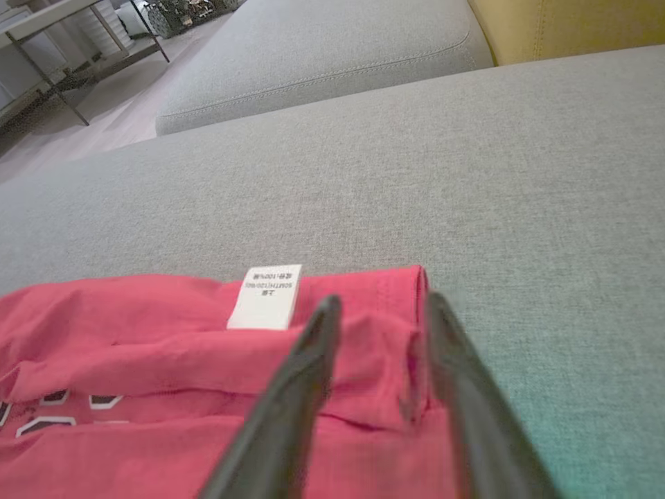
quick check: point (194, 290) or point (147, 201) closer to cam?
1) point (147, 201)
2) point (194, 290)
2
How far is point (661, 308) to point (530, 186)?
1) 4 cm
2) 9 cm
3) 6 cm
2
What's the distance from my viewpoint to point (661, 308)?
1) 12 cm
2) 8 cm
1
By what amount is point (48, 132) deeper than point (530, 186)?
1) 53 cm
2) 191 cm
3) 101 cm
2
Does the camera see point (386, 285) from a shorter distance than point (462, 85)?
1) Yes
2) No
1
